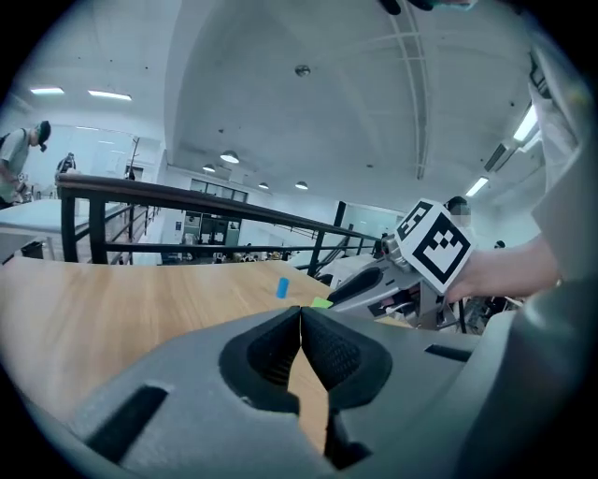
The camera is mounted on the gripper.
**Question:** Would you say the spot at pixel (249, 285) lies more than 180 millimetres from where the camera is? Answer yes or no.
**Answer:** yes

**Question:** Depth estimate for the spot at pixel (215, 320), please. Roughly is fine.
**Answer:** 263 millimetres

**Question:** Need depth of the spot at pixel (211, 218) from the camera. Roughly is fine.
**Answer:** 6553 millimetres

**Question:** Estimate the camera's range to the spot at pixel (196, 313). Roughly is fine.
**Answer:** 258 millimetres

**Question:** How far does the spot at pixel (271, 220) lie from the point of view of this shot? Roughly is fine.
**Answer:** 823 millimetres

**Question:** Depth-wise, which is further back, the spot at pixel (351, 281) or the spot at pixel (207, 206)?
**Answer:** the spot at pixel (207, 206)

